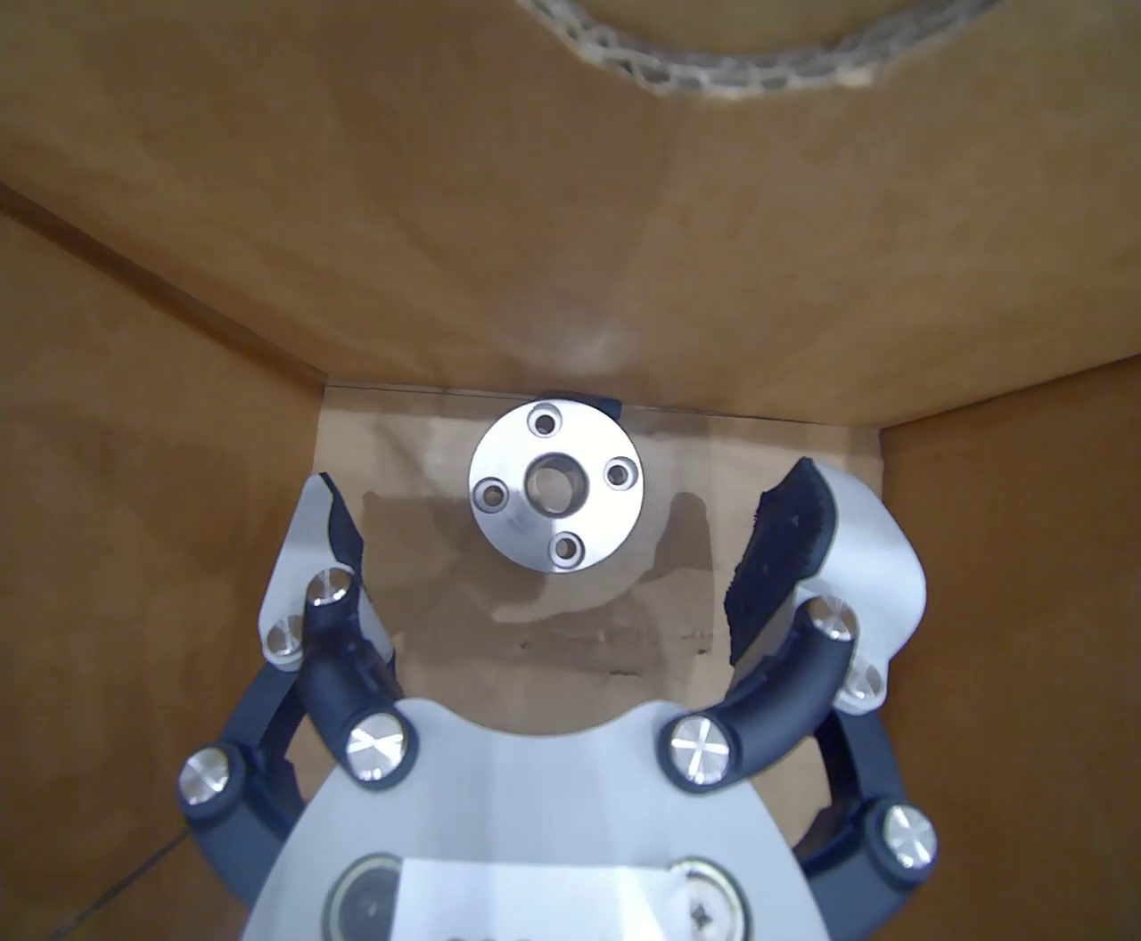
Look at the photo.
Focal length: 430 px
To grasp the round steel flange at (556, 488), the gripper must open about 5.7 cm.
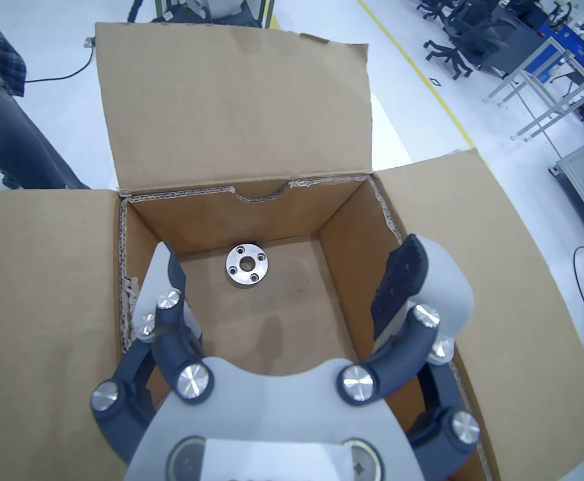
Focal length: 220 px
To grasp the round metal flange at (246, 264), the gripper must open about 5.6 cm.
